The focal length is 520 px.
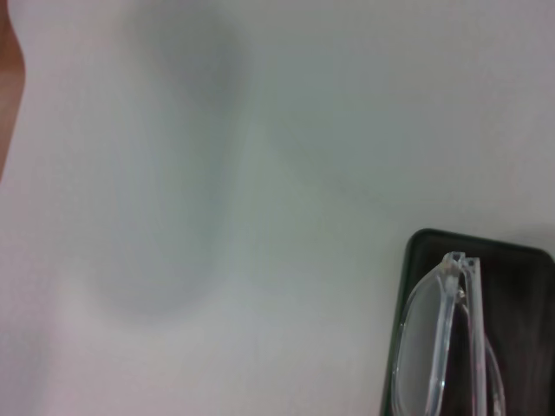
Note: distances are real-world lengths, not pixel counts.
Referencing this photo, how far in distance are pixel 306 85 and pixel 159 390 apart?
0.586 ft

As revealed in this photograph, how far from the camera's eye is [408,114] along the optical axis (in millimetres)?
288

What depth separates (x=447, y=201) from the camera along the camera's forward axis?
27.6cm

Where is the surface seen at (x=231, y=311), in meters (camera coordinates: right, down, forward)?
(-0.026, 0.052, 0.267)

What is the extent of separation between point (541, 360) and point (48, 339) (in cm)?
24.3

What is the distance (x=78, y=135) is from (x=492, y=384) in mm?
250

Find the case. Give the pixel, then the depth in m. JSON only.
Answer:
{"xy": [521, 286], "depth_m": 0.261}

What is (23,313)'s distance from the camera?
0.272 metres

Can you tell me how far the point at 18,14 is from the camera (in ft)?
1.026

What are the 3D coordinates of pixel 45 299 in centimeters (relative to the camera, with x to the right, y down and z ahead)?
(-12.3, 4.7, 27.3)

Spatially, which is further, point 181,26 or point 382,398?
point 181,26

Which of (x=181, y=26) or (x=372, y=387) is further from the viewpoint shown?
(x=181, y=26)

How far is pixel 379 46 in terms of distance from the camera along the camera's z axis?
29.9 cm

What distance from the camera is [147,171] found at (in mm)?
287

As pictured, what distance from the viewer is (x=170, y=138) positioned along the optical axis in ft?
0.955

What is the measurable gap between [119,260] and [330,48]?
0.542 ft

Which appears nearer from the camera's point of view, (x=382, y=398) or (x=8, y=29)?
(x=382, y=398)

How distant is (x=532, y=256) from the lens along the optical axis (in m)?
0.265
